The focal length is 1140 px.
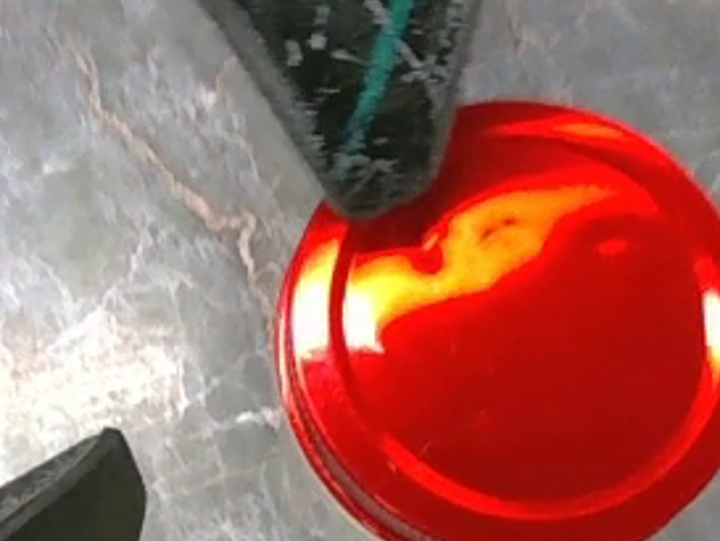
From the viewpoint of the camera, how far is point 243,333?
0.27m

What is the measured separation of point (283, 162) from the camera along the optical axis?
0.28 metres

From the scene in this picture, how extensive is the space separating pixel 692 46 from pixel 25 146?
6.83 inches

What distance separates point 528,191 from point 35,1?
0.614ft

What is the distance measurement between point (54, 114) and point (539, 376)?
0.18 metres

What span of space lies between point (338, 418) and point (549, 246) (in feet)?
0.11

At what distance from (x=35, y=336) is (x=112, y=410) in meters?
0.03

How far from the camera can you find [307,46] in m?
0.13

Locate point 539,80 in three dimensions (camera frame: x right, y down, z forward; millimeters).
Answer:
(48, -49, 298)

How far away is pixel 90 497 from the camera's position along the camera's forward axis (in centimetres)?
13.3

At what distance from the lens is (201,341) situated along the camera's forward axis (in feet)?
0.88

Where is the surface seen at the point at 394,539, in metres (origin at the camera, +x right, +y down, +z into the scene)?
(0.005, 0.034, 0.145)

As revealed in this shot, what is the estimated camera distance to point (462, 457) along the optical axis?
137 mm

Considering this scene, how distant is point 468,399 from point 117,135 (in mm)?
169

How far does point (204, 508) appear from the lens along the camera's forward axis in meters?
0.26

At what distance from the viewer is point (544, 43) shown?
30.2cm

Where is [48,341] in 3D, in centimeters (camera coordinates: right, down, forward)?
(-7.0, 1.7, 26.6)

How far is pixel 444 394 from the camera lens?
139 mm
